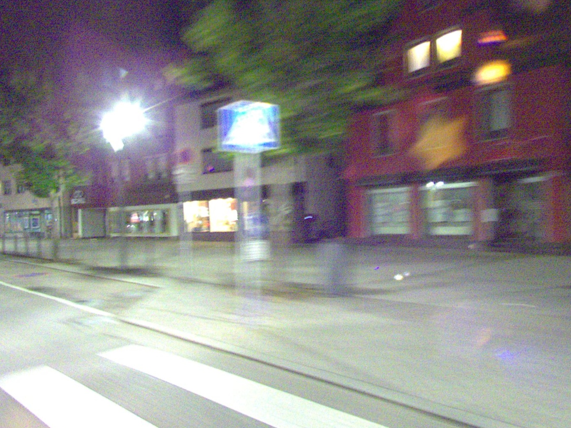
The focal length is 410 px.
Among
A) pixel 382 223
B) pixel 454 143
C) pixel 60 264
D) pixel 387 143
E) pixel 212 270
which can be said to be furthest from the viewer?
pixel 387 143

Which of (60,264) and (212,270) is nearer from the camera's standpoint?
(212,270)

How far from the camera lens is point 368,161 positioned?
62.2 ft

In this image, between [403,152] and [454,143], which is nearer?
[454,143]

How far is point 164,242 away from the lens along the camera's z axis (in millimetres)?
26416

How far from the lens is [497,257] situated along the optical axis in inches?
528

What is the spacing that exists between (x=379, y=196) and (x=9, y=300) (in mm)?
14941

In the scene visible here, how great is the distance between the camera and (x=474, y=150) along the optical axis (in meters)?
15.4

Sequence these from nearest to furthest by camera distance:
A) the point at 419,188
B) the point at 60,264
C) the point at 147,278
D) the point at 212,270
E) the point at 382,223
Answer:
the point at 147,278 → the point at 212,270 → the point at 60,264 → the point at 419,188 → the point at 382,223

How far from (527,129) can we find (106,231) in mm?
28372

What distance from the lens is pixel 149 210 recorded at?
28.7 meters

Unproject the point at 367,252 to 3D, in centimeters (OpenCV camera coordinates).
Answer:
(320, 147, 1606)

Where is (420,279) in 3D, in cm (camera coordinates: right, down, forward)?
(326, 155, 993)

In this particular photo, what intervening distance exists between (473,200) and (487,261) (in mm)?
4073

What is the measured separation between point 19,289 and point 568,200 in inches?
646

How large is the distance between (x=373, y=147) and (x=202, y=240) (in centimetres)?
1248

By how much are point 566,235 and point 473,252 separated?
2876 mm

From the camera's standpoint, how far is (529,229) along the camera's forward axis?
16.8 metres

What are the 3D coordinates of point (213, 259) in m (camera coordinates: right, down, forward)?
(-2.82, 1.72, 16.21)

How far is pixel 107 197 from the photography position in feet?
104

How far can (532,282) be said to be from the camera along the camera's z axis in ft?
30.5

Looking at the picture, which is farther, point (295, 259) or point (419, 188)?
point (419, 188)

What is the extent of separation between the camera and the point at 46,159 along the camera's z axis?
52.2ft
